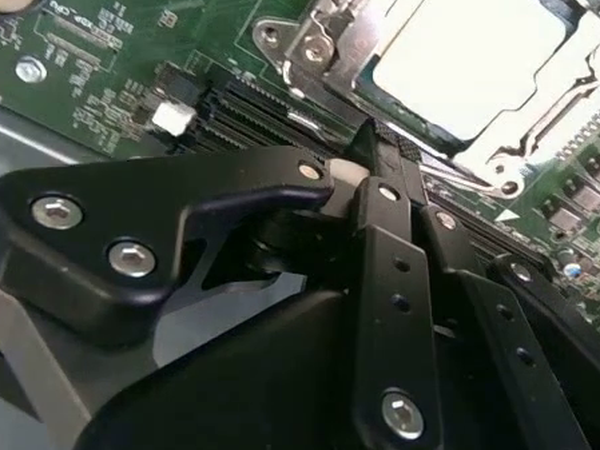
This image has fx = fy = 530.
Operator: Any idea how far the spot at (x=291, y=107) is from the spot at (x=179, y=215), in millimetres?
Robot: 85
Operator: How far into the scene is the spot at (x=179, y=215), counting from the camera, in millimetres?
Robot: 86
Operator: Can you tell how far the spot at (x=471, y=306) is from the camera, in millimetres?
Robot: 95
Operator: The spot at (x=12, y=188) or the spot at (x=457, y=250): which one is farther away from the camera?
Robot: spot at (x=457, y=250)
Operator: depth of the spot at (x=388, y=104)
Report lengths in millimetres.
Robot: 156
